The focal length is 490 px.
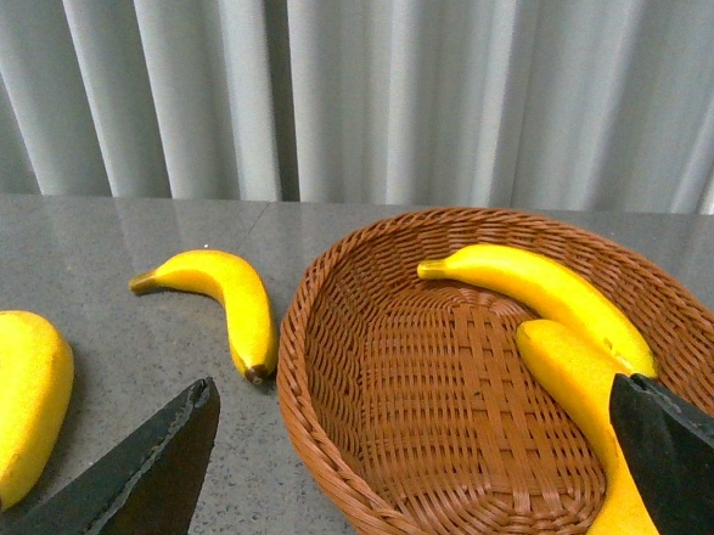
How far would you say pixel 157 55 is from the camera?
56.9 centimetres

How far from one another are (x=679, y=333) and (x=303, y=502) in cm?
24.6

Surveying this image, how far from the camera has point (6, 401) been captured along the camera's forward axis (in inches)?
10.29

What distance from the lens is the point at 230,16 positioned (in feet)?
1.815

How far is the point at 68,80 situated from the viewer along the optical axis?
610 mm

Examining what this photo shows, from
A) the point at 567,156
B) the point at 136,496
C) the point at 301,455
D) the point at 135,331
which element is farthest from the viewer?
the point at 567,156

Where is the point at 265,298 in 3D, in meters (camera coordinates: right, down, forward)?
(-0.067, 0.023, 0.359)

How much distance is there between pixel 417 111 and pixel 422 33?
86 millimetres

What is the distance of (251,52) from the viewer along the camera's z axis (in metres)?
0.563

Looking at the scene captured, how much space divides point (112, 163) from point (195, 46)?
0.185 metres

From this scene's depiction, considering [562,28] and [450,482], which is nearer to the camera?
[450,482]

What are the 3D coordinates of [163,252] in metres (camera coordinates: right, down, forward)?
(-0.200, -0.016, 0.502)

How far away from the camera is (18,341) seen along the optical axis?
306mm

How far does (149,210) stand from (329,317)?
1.269 ft

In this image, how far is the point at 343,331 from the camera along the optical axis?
0.334 meters

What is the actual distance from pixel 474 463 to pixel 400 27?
0.469 metres

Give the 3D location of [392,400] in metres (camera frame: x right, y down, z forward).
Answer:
(0.022, 0.082, 0.297)

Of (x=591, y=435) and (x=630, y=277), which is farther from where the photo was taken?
(x=630, y=277)

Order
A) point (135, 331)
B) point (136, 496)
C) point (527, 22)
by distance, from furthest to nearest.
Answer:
point (527, 22) → point (135, 331) → point (136, 496)

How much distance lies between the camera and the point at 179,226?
56.1 centimetres

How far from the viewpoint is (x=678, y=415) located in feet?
0.266

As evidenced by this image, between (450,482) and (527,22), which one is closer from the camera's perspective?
(450,482)

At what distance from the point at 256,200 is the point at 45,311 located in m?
0.306
